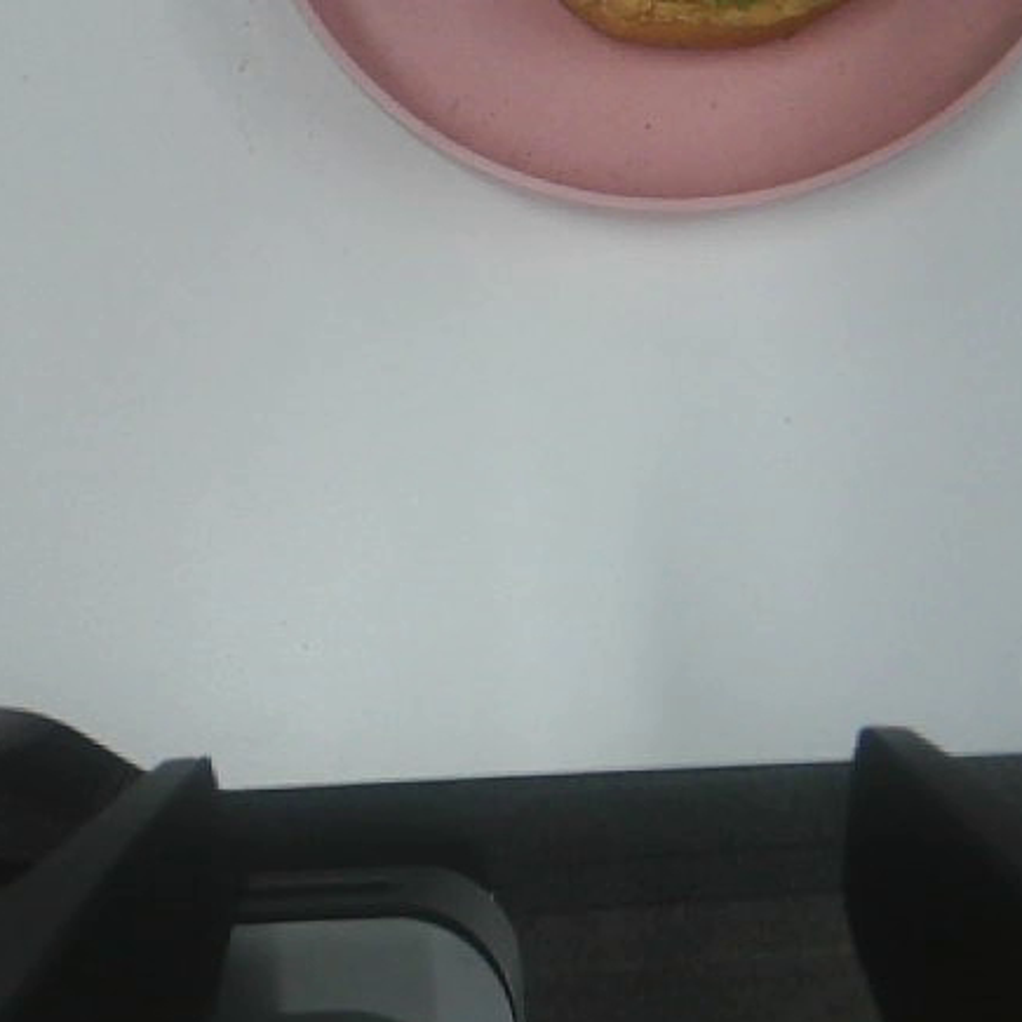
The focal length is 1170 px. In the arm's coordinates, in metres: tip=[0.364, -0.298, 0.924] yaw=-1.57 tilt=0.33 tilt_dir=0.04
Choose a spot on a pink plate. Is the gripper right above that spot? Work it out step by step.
Pink plate: pixel (562, 111)
Going straight down, the gripper lands at: (506, 617)
Gap right in the image ≈ 0.013 m
Gap up in the image ≈ 0.128 m
Image right, in the arm's axes = (cos(yaw), sin(yaw)) = (cos(-1.57), sin(-1.57)) = (0.001, -1.000)
Image up, in the arm's axes = (-sin(yaw), cos(yaw)) = (1.000, 0.001)
Move = gap right × image right + gap up × image up = 0.013 × (0.001, -1.000) + 0.128 × (1.000, 0.001) = (0.128, -0.013) m
Goal = tip + move = (0.364, -0.298) + (0.128, -0.013) = (0.492, -0.311) m
Distance to move = √(0.128² + (-0.013)²) = 0.129 m
Lined up (within 0.02 m)? 0.129 ≥ 0.02, so no
